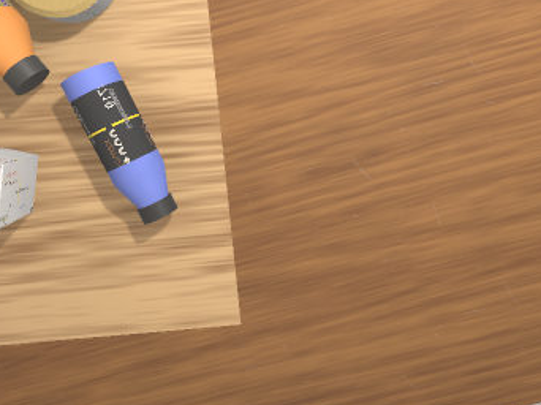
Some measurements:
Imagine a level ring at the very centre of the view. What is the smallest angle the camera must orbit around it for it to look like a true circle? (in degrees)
12°.

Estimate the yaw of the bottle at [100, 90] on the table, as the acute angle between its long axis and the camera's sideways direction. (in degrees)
66°.

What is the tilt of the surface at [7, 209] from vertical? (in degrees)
1°.

